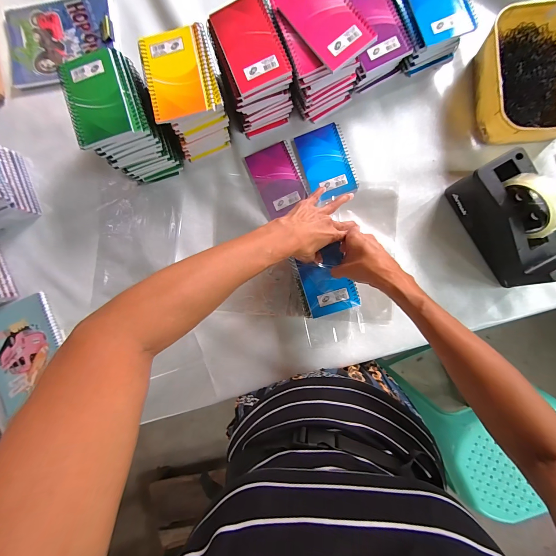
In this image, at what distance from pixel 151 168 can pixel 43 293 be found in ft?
1.092

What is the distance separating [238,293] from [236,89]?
0.327m

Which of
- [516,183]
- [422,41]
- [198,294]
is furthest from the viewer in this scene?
[422,41]

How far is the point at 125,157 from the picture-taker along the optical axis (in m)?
0.447

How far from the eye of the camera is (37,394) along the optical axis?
169 mm

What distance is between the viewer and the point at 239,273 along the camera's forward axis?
11.03 inches

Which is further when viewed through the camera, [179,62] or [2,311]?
[2,311]

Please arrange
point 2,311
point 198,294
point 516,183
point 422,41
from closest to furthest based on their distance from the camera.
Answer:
point 198,294, point 516,183, point 422,41, point 2,311

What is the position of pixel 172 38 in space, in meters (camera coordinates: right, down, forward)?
(-0.159, -0.360, 0.399)

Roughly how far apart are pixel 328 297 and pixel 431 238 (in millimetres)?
221

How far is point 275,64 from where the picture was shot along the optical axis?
15.26 inches

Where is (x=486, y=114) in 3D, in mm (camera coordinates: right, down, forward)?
(349, -274, 445)

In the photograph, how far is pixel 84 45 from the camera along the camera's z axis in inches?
20.76

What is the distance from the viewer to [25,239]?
529 millimetres

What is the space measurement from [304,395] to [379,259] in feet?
0.720

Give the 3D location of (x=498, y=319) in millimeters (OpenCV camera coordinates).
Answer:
(386, 74, 465)

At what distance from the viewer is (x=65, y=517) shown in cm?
13.1

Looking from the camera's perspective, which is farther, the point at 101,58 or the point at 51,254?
the point at 51,254

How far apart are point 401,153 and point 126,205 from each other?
1.752 ft

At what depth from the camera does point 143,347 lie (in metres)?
0.211

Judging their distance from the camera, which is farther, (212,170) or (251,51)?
(212,170)

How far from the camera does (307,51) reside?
0.389 m

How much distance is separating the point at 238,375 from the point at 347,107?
54.5cm
